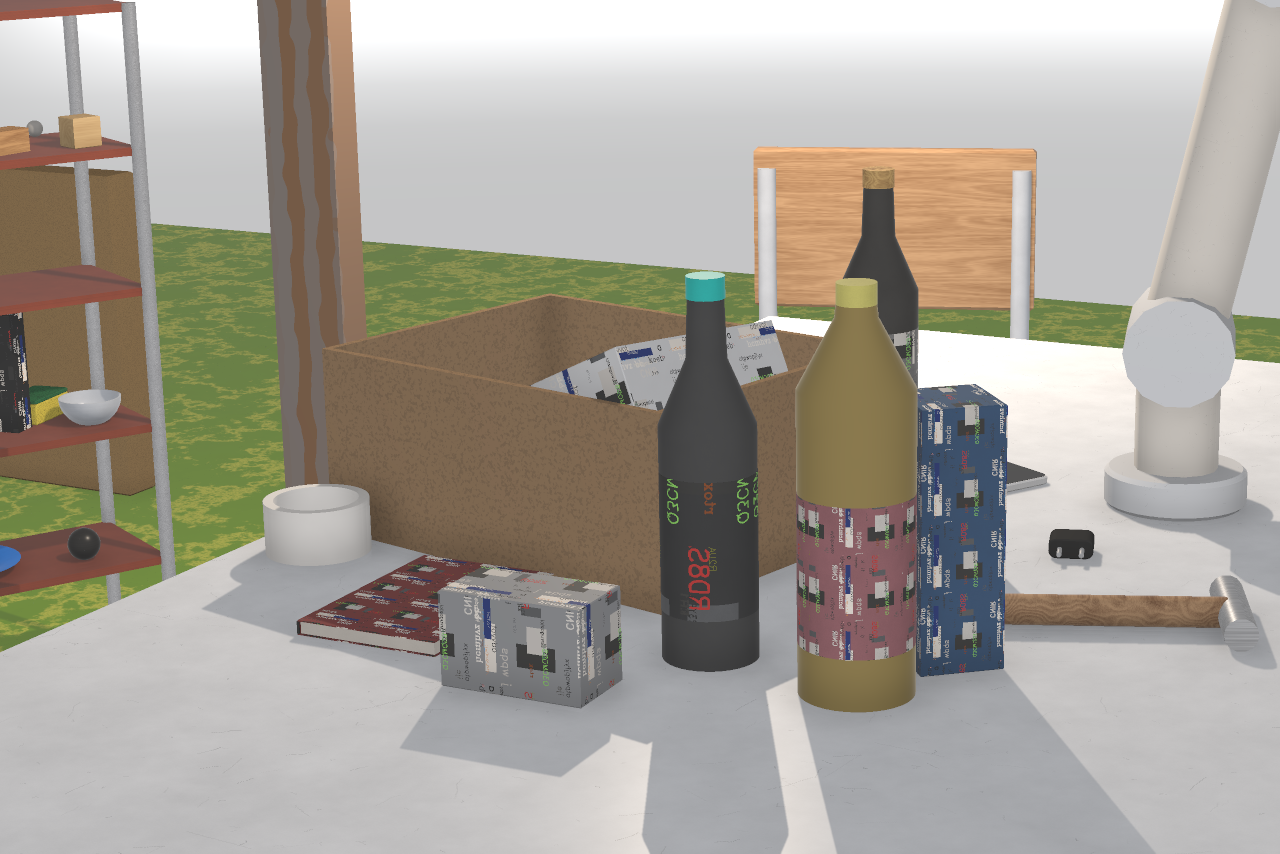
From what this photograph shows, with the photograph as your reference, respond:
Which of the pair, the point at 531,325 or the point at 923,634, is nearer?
the point at 923,634

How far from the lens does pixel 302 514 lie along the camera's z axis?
222.2 cm

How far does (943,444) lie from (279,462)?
143.26 inches

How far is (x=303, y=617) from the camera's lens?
205.8 centimetres

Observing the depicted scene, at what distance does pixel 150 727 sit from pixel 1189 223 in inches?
40.06

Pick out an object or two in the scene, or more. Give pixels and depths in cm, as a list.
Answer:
- bottle [708, 499]: 191.7 cm
- plug [1071, 544]: 220.1 cm

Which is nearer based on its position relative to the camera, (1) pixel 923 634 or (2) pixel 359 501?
(1) pixel 923 634

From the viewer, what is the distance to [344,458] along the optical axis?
2307 millimetres

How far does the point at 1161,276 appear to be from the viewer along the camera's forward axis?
229.3cm

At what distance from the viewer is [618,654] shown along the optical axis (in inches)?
75.86

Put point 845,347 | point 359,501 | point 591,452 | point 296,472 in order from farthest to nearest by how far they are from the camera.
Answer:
point 296,472, point 359,501, point 591,452, point 845,347

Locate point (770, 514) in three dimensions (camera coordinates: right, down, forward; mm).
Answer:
(111, 75, 2173)

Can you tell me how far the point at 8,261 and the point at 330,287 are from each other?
1945 millimetres

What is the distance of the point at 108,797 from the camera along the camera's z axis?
173.7cm

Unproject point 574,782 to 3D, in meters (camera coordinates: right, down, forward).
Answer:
(-0.045, 0.243, 1.745)

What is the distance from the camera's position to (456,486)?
221.6 centimetres

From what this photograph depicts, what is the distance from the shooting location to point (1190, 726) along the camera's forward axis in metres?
1.821

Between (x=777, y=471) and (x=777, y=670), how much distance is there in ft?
0.872
